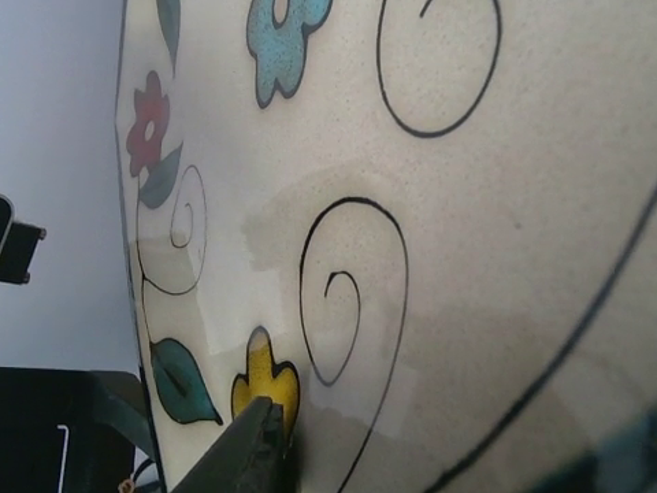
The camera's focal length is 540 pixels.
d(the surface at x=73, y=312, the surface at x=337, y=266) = 500mm
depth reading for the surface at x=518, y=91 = 75mm
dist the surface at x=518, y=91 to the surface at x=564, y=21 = 11mm
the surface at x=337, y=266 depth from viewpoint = 103mm
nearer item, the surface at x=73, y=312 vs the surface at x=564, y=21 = The surface at x=564, y=21
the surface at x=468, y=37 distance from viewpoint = 80mm
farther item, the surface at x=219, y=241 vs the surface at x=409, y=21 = The surface at x=219, y=241
